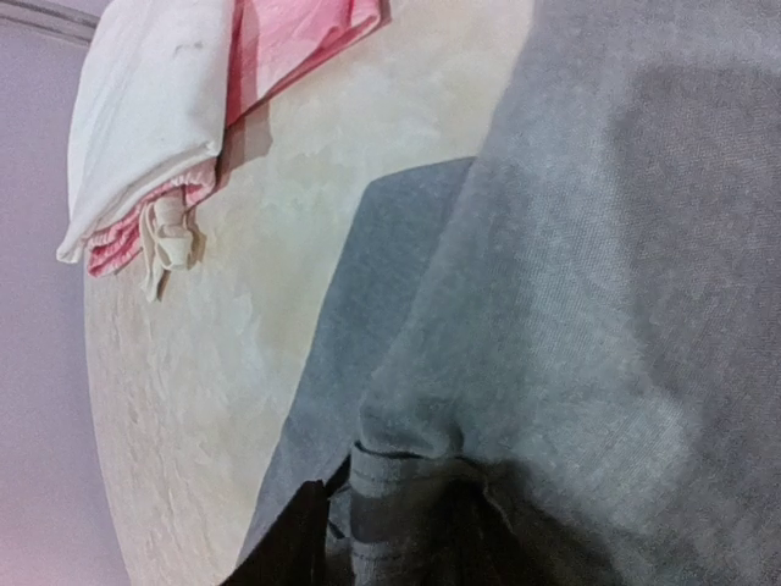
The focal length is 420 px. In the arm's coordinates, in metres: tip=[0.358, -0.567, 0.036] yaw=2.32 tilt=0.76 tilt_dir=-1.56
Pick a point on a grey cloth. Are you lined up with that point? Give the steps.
Grey cloth: pixel (583, 357)
Going straight down, the gripper lands at: (389, 501)
Gap right in the picture: about 0.044 m
Gap up in the picture: about 0.040 m
Picture right, in the arm's axes = (cos(yaw), sin(yaw)) = (cos(2.32), sin(2.32)) = (-0.681, 0.732)
Picture up, in the arm's axes = (-sin(yaw), cos(yaw)) = (-0.732, -0.681)
Move = gap right * picture right + gap up * picture up = 0.044 * (-0.681, 0.732) + 0.040 * (-0.732, -0.681) = (-0.059, 0.005) m
Target = tip + move = (0.358, -0.567) + (-0.059, 0.005) = (0.299, -0.562) m
Length of the move = sqrt((-0.059)^2 + 0.005^2) = 0.059 m
Lined up (within 0.02 m)? 0.059 >= 0.02, so no
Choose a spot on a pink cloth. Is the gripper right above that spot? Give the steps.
Pink cloth: pixel (283, 37)
Going straight down, the gripper lands at: (389, 501)
Gap right in the picture: about -0.074 m
Gap up in the picture: about 0.167 m
Picture right, in the arm's axes = (cos(yaw), sin(yaw)) = (cos(2.32), sin(2.32)) = (-0.681, 0.732)
Picture up, in the arm's axes = (-sin(yaw), cos(yaw)) = (-0.732, -0.681)
Move = gap right * picture right + gap up * picture up = -0.074 * (-0.681, 0.732) + 0.167 * (-0.732, -0.681) = (-0.072, -0.168) m
Target = tip + move = (0.358, -0.567) + (-0.072, -0.168) = (0.286, -0.735) m
Length of the move = sqrt((-0.072)^2 + (-0.168)^2) = 0.183 m
Lined up (within 0.02 m)? 0.183 >= 0.02, so no
